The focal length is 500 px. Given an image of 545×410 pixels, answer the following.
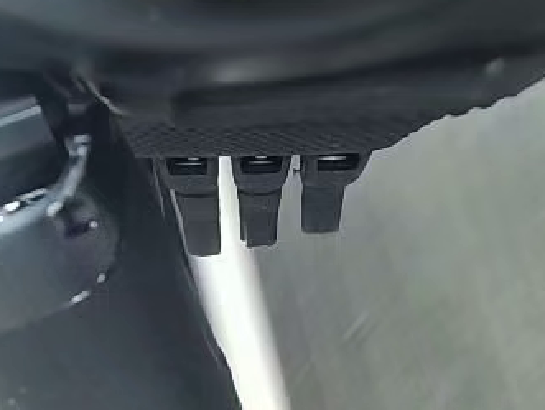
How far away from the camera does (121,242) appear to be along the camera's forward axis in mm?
63

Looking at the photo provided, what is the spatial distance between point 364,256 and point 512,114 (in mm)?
226

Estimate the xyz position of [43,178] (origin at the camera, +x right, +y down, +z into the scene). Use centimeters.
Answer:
(-2.9, -0.3, 6.0)

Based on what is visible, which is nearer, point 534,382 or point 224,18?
point 224,18

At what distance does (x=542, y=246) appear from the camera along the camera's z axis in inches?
22.57

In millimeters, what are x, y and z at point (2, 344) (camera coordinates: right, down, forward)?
(-35, 18, 58)

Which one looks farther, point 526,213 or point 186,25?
point 526,213

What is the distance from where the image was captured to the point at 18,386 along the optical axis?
0.198 ft

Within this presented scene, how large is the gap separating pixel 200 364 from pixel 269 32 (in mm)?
48

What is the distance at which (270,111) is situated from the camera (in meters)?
0.066

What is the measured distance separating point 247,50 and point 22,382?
50mm

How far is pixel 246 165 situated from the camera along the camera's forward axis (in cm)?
12.8

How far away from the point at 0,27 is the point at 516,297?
620mm

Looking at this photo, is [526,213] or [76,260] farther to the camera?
[526,213]

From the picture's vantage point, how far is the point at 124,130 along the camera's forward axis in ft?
0.224

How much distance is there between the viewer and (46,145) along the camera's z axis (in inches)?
2.31

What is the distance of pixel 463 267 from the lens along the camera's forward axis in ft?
2.022

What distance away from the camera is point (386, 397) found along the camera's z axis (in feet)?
2.176

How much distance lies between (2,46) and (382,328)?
66.5cm

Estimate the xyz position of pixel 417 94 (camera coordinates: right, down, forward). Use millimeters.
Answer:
(16, -12, 65)

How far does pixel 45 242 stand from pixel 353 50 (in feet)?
0.132
